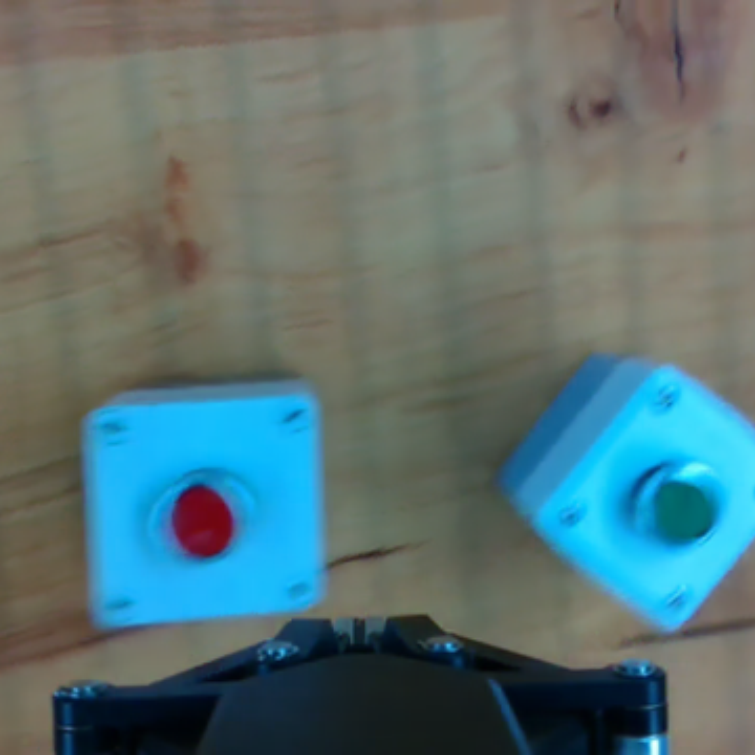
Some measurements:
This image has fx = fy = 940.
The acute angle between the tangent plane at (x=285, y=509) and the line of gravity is 88 deg.
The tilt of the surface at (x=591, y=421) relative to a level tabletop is 89 deg.
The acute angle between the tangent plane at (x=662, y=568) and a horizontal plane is 2 deg.
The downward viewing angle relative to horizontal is 81 deg.
